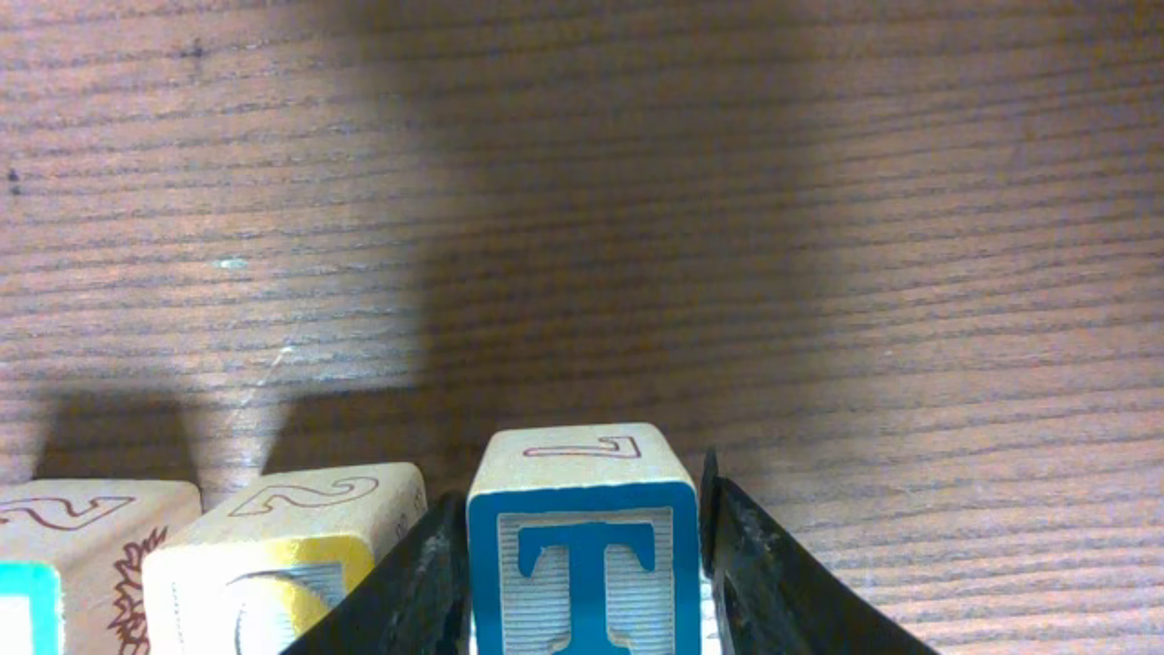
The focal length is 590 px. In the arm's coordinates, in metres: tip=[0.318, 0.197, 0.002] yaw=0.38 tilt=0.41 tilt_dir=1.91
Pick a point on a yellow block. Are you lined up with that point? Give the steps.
Yellow block: pixel (293, 548)
Spot straight below the gripper: (575, 541)
Gap right in the picture ~ -0.035 m
Gap up in the picture ~ 0.006 m
Picture right, in the arm's axes = (cos(yaw), sin(yaw)) = (cos(0.38), sin(0.38)) = (0.929, 0.371)
Picture up, in the arm's axes = (-sin(yaw), cos(yaw)) = (-0.371, 0.929)
Move = gap right * picture right + gap up * picture up = -0.035 * (0.929, 0.371) + 0.006 * (-0.371, 0.929) = (-0.035, -0.007) m
New position = tip + move = (0.318, 0.197) + (-0.035, -0.007) = (0.283, 0.190) m
Length of the move = sqrt((-0.035)**2 + (-0.007)**2) = 0.036 m
Lined up (within 0.02 m)? 0.036 >= 0.02, so no
